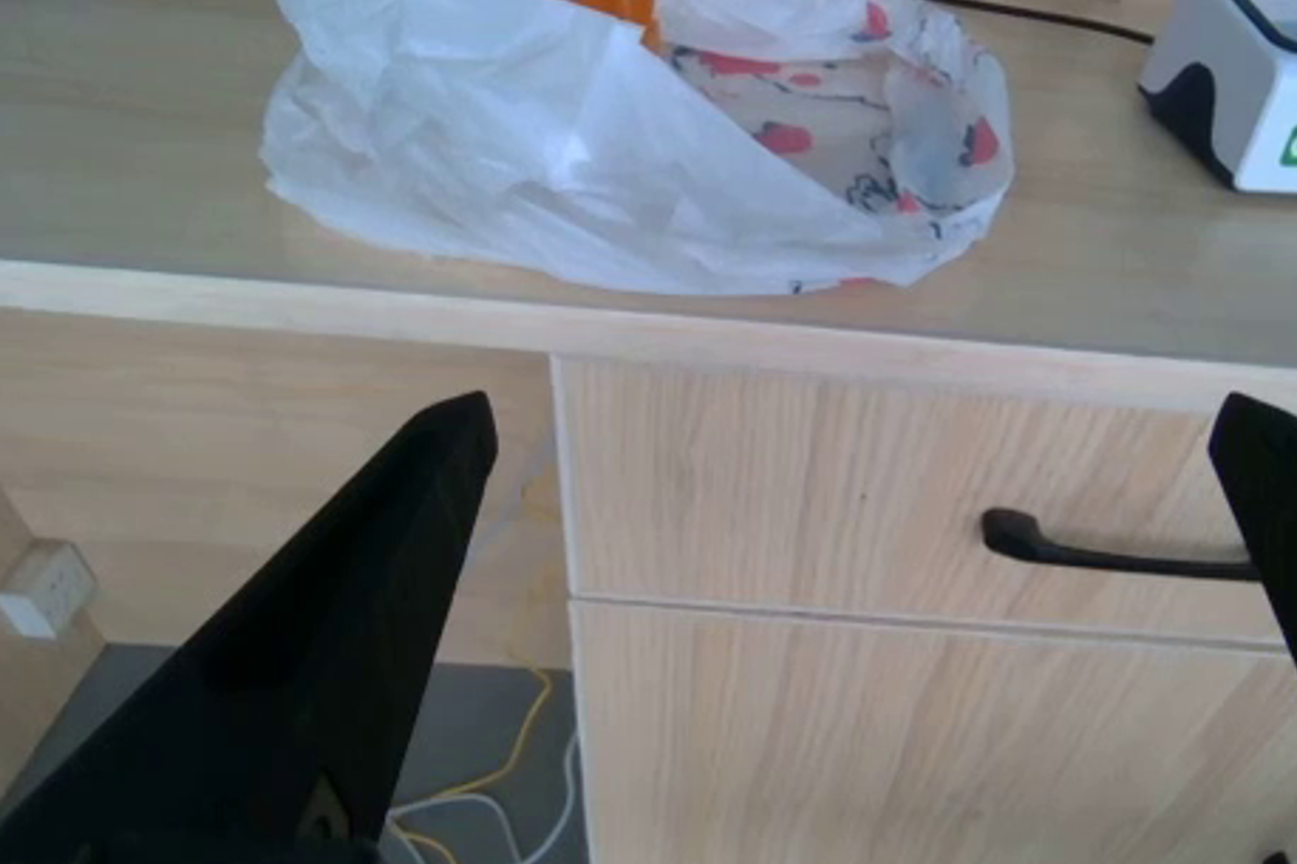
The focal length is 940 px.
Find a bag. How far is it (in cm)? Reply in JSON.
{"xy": [457, 148], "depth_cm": 23.4}
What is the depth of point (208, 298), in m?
0.29
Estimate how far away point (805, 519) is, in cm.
36.5
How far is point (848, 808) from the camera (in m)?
0.52
